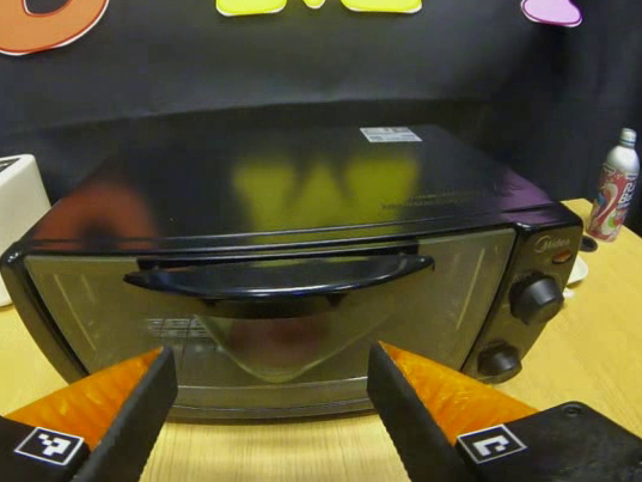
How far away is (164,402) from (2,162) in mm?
514

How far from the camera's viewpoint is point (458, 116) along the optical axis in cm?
60.2

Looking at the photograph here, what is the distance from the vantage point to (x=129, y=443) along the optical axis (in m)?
0.087

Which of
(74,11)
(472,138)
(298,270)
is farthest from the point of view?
(472,138)

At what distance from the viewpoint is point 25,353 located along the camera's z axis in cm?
28.6

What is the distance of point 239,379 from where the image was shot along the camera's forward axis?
0.729 ft

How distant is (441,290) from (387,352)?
2.36 inches

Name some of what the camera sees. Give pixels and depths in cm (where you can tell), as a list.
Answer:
- black electric oven (283, 272): 16.0 cm
- slim can (616, 184)

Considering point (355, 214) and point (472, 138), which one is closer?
point (355, 214)

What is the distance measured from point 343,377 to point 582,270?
0.351m

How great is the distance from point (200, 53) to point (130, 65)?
112mm

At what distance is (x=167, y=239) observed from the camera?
6.57 inches

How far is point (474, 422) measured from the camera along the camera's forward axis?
3.68 inches

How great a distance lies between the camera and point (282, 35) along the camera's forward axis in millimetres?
497

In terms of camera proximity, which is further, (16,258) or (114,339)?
(114,339)

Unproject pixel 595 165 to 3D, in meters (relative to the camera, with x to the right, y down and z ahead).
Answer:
(0.641, -0.169, 0.697)

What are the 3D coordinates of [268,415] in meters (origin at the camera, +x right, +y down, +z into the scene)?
(-0.034, 0.145, 0.250)

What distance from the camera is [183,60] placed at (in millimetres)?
486
